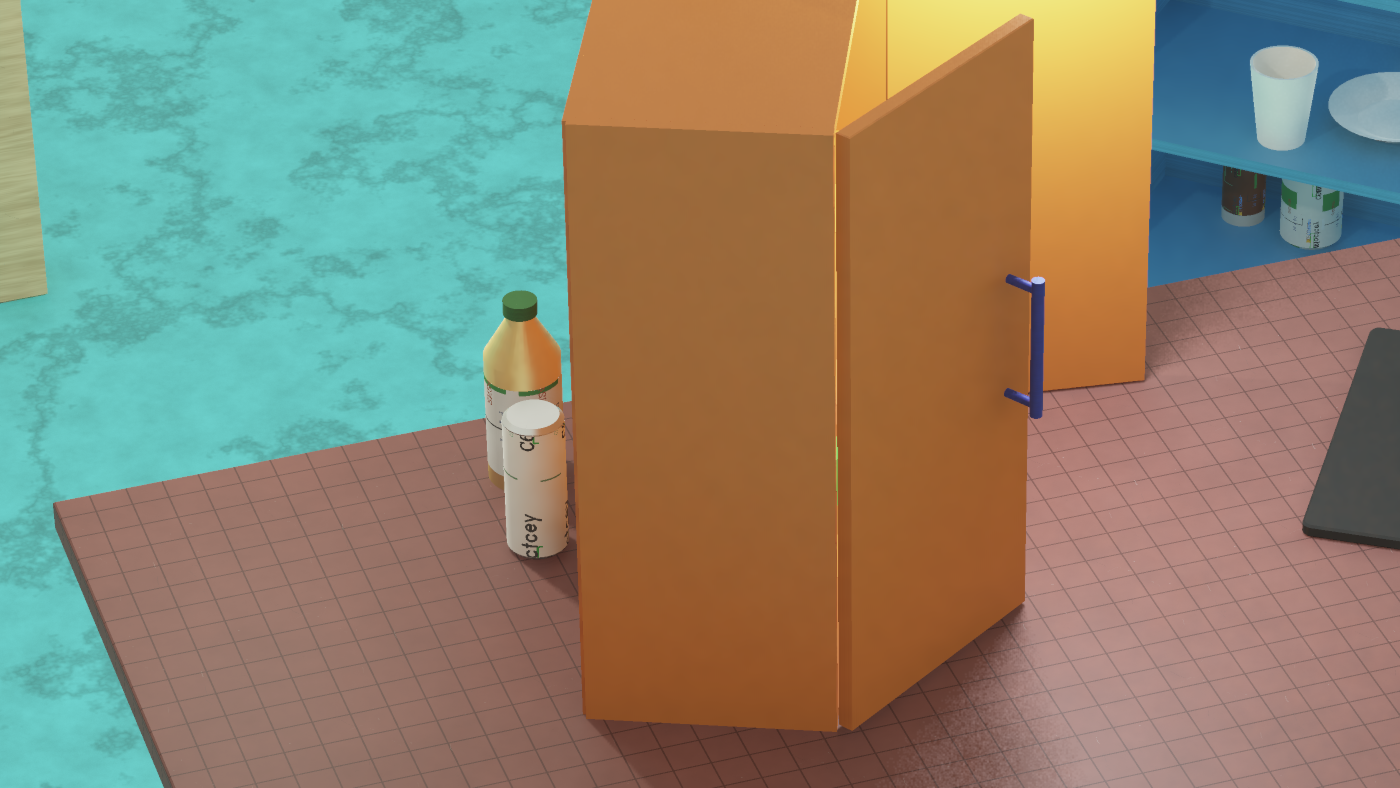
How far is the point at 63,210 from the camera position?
698.5cm

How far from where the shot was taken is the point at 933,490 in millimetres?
4772

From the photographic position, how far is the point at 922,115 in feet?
14.96

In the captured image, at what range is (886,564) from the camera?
4755mm

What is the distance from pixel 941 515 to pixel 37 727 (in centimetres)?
162.5

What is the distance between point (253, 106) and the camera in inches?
282.58

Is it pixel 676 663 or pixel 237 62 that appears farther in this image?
pixel 237 62

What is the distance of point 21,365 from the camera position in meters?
6.71

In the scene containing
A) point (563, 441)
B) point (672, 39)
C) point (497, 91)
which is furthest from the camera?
point (497, 91)

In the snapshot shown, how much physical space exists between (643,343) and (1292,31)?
91.01 inches

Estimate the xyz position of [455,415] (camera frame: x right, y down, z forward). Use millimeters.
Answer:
(-274, 24, 6606)

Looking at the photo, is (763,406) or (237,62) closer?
(763,406)

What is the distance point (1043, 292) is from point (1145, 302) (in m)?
0.47

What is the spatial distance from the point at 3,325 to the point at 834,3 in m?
2.31

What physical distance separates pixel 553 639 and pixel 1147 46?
0.72 meters

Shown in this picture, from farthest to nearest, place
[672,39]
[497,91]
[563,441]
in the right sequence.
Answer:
1. [497,91]
2. [563,441]
3. [672,39]

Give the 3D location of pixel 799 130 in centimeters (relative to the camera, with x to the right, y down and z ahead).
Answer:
(7.6, -20.1, 450.1)

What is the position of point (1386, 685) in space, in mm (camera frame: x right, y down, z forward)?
(565, 240, 4848)

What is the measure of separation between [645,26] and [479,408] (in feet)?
6.60

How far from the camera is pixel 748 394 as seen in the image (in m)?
4.63

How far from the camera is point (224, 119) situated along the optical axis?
715.3 cm

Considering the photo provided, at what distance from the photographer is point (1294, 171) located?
652.8 cm
